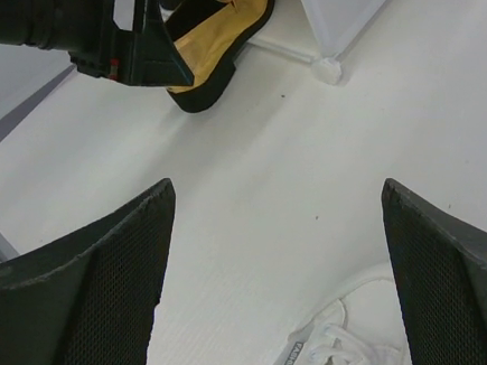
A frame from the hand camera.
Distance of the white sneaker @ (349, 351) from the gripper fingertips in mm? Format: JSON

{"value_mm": 188}

